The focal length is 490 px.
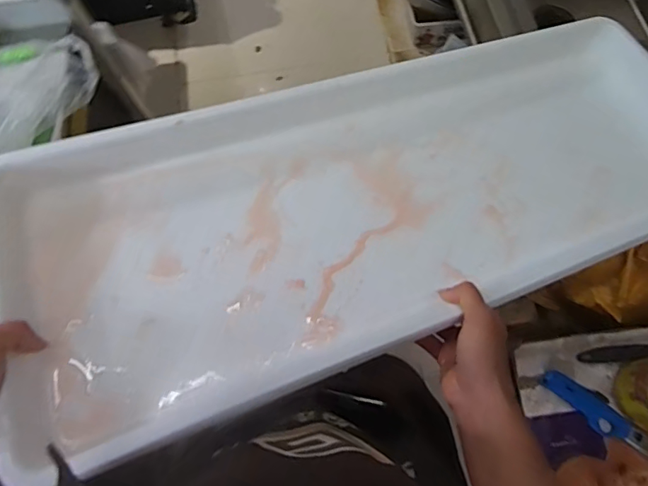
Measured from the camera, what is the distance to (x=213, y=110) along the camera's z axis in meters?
0.481

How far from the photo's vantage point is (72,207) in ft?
1.508

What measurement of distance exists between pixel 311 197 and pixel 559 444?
0.549 meters

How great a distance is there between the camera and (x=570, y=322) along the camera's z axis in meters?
1.159

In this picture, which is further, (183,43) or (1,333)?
(183,43)

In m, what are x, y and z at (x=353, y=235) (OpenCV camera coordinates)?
(0.031, -0.011, 0.504)

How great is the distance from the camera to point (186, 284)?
0.465m

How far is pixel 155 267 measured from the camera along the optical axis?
1.526ft

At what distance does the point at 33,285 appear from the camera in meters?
0.436

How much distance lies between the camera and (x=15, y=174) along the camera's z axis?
43.1cm

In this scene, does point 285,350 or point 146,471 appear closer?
point 146,471

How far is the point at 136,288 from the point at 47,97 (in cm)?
42.7

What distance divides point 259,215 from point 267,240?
2.8cm

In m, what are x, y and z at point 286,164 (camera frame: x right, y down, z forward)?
(-0.040, -0.087, 0.516)

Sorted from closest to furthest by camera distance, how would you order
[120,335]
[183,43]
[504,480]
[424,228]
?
[504,480] → [120,335] → [424,228] → [183,43]

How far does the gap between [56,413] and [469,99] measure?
512mm

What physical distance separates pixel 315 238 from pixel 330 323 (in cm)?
8.7

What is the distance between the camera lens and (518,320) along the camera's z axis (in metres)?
1.234

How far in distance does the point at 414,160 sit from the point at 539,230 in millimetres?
154

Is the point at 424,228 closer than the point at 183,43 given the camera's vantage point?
Yes

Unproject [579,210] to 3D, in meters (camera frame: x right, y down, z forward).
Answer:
(0.287, -0.040, 0.543)

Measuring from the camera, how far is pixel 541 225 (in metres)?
0.534

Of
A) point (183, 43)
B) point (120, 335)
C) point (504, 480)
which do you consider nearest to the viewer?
point (504, 480)
